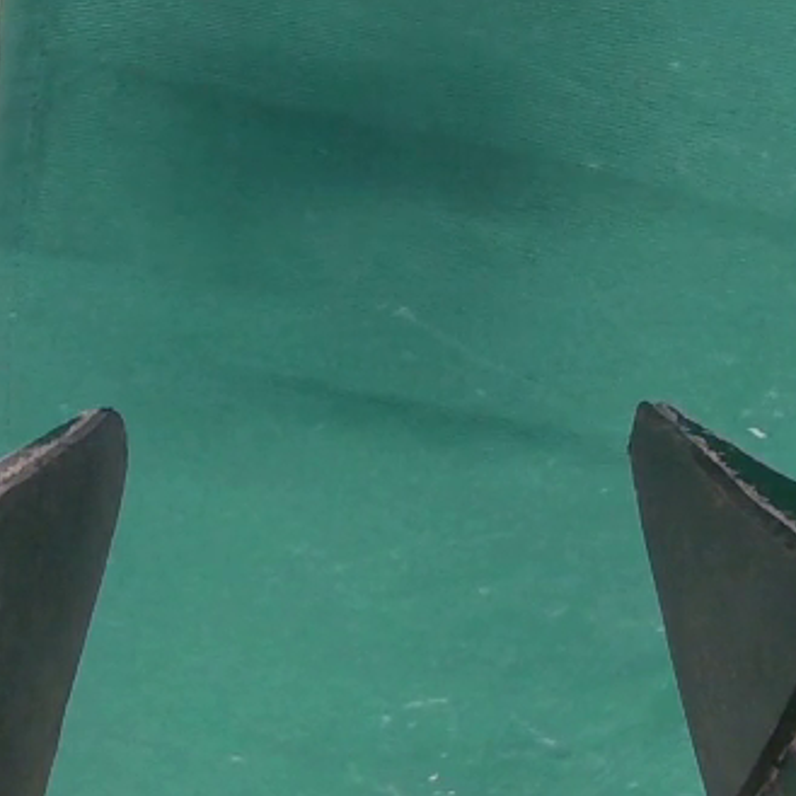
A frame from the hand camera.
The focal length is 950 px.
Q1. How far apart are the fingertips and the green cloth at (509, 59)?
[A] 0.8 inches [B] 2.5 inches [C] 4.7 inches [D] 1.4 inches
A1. B

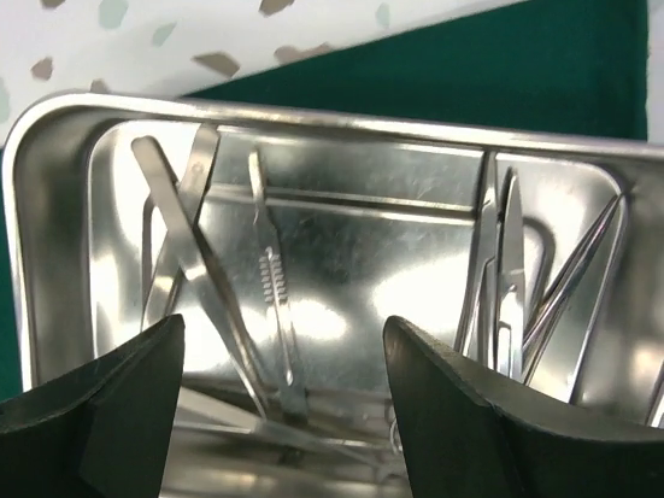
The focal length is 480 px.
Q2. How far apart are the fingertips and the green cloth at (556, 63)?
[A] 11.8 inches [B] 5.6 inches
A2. B

